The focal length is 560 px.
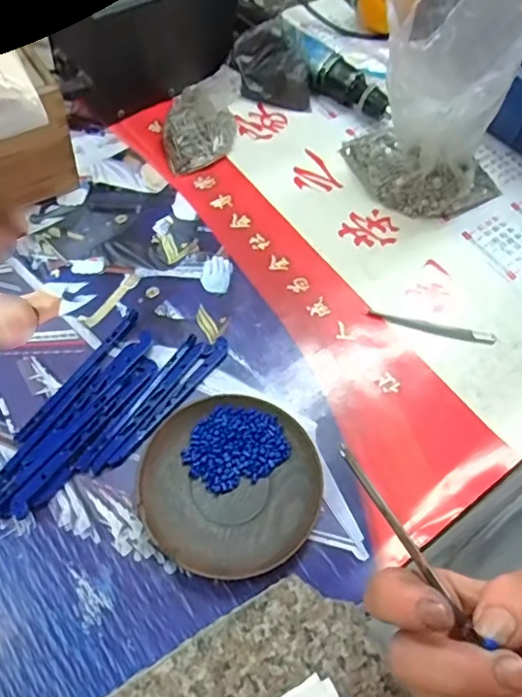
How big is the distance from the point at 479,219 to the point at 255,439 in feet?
1.030

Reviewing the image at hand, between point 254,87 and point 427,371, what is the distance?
337mm

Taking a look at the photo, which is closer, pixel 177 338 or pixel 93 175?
pixel 177 338

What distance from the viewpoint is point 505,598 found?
22.3cm

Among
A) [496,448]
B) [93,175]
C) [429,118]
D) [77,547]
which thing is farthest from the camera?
[93,175]

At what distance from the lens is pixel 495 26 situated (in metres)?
0.388

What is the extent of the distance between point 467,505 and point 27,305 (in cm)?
34.5

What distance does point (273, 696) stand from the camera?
29.0cm

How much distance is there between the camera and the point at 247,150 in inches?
20.95

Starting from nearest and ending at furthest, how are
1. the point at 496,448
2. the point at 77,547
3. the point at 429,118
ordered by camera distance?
the point at 77,547
the point at 496,448
the point at 429,118

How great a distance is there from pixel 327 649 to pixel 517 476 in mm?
181

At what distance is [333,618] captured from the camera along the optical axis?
1.020ft

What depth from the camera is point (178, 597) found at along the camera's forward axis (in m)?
0.331

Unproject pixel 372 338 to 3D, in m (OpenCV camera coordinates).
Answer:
(0.088, -0.008, 0.439)

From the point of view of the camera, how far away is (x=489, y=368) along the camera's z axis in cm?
43.4

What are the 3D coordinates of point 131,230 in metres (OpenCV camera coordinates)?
(-0.110, -0.100, 0.472)

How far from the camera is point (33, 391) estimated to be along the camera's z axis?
0.390 meters

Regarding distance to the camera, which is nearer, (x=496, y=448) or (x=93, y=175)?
(x=496, y=448)

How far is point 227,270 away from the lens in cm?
45.9

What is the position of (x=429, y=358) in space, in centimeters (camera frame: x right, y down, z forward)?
(13.1, 0.8, 43.3)

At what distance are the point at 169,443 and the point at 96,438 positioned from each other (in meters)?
0.049

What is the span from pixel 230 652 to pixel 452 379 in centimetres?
25.1

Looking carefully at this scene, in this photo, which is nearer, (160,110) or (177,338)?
(177,338)
